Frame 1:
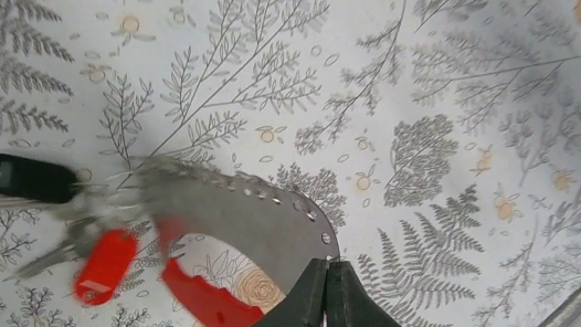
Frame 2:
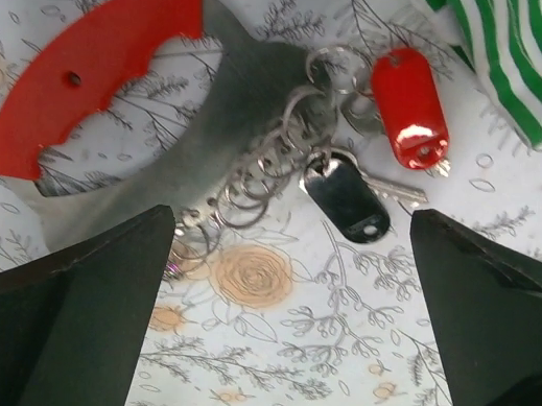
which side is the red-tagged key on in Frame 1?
left
